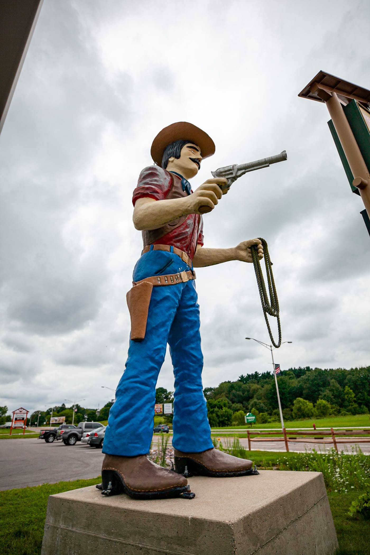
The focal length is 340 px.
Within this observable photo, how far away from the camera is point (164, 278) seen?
92.3 inches

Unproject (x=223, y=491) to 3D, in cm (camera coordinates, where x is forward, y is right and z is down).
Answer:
(183, 21, 116)

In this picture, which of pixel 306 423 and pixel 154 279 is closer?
pixel 154 279

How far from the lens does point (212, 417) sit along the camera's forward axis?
32.1m

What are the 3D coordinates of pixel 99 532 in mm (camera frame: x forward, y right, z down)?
(1671, -425, 1264)

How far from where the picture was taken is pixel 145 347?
212 centimetres

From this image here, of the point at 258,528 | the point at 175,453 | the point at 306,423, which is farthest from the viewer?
the point at 306,423

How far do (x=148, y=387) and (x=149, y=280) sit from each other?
70 cm

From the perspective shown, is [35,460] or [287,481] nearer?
[287,481]

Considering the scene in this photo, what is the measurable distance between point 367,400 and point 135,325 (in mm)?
53736

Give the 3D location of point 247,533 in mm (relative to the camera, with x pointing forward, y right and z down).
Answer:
(1349, 251, 1024)

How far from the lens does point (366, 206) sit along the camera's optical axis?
290 cm

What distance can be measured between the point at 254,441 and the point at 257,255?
17.0 metres

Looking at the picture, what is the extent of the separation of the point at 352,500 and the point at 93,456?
10.2 metres

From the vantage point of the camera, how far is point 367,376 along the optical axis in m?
52.7

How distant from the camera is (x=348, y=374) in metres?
55.8

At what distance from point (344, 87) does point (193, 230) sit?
212 centimetres

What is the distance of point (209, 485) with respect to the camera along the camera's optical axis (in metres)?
2.01

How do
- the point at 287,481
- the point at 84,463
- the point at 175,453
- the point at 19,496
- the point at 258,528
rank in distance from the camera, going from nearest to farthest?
the point at 258,528
the point at 287,481
the point at 175,453
the point at 19,496
the point at 84,463

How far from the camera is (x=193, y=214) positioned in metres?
2.48

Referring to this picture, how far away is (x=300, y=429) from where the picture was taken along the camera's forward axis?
2500 centimetres

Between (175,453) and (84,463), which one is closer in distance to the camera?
(175,453)

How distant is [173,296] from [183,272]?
0.22 metres
